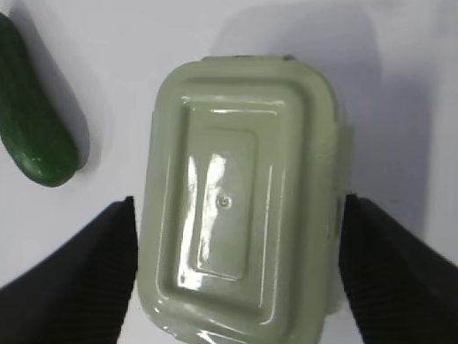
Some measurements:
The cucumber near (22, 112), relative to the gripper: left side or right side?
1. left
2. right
1.
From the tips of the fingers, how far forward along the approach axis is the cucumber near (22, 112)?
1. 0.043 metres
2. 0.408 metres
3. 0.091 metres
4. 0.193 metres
4.
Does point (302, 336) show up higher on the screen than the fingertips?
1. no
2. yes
1.
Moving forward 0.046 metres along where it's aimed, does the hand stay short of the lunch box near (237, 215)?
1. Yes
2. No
1.
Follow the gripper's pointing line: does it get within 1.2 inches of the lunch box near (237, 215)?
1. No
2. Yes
1.
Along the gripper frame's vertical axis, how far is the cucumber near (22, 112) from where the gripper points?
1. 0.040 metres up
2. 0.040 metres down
2.
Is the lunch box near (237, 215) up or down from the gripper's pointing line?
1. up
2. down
2.
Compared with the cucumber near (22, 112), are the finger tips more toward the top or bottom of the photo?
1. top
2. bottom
2.
